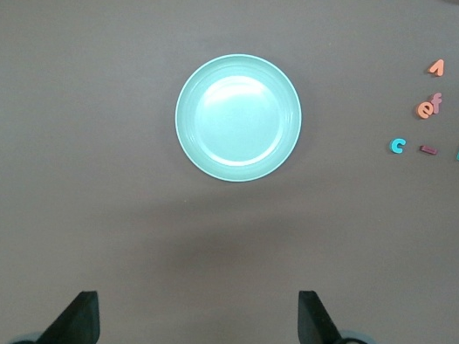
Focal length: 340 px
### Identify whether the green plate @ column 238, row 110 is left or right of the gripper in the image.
right

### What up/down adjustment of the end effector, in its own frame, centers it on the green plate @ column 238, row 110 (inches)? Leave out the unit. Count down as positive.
-4.9

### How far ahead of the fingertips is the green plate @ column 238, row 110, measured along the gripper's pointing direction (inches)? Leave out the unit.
15.4

